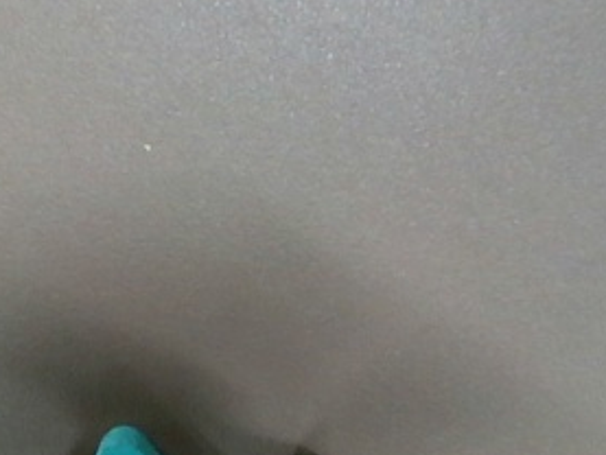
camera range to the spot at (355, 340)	6 in
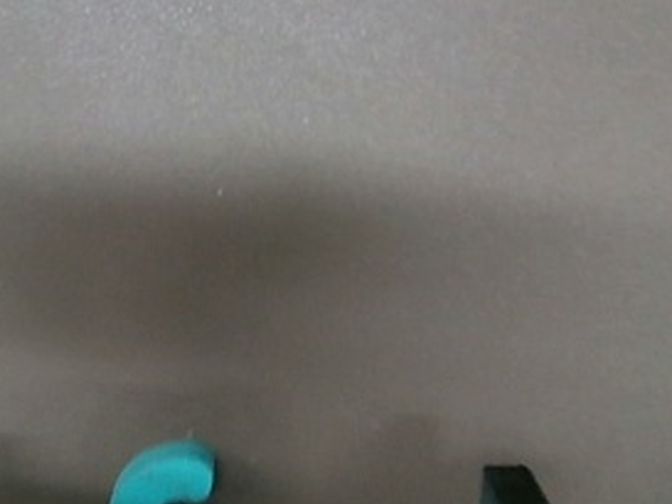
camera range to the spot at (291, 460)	7 in
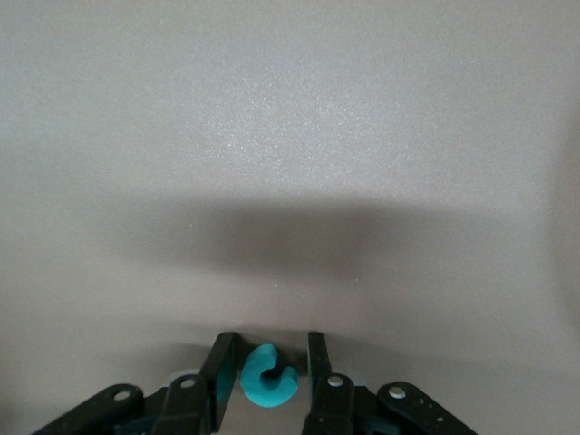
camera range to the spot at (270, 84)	6 in
